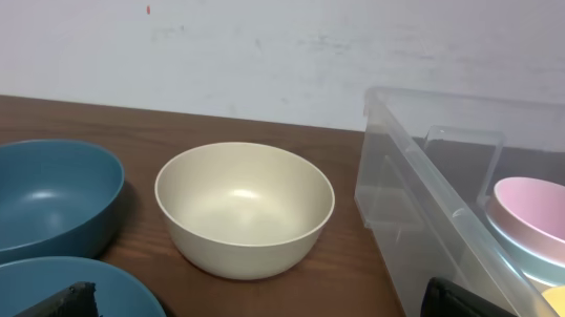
> my fingertips and the cream bowl at (245, 196): how far apart?
30.5 centimeters
> how much left or right till im lined up with the blue dish at (16, 203)
Left: 25.1 centimeters
> left or right of the gripper, the pink cup at (537, 209)?
Right
> How far is the pink cup at (537, 209) in front of your fingers, counting only the gripper's forward direction?
13.9 centimeters
> I need the approach-axis distance from the fingertips to the blue dish at (16, 203).
23.7 centimeters
